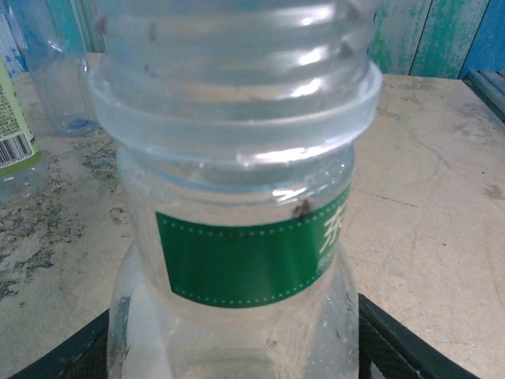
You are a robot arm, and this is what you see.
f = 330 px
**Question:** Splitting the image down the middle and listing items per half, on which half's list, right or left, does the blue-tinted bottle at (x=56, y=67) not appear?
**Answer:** Right.

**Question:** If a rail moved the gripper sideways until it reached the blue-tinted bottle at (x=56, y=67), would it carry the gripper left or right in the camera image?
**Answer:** Left.

